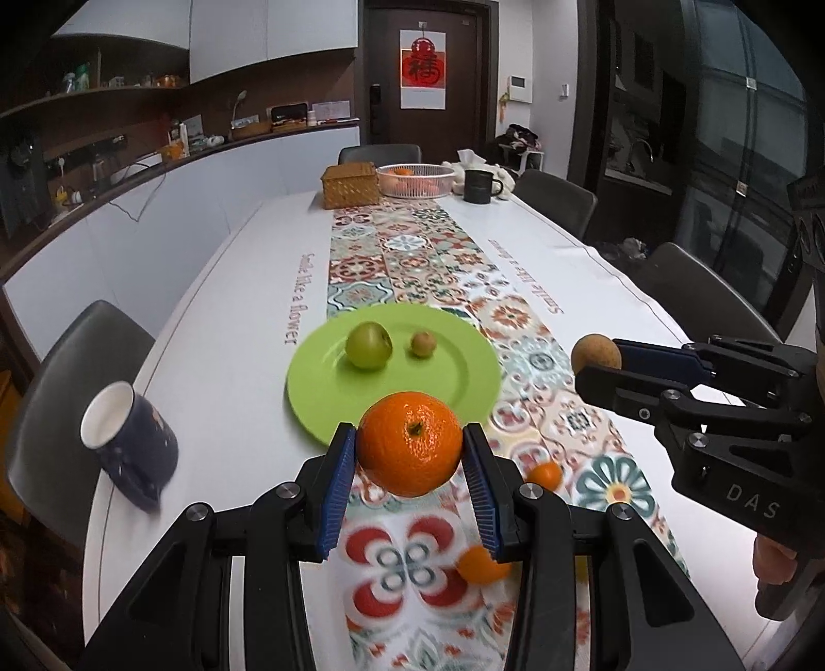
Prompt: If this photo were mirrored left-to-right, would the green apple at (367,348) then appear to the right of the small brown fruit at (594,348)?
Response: Yes

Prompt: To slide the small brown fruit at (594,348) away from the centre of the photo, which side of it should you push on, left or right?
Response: Left

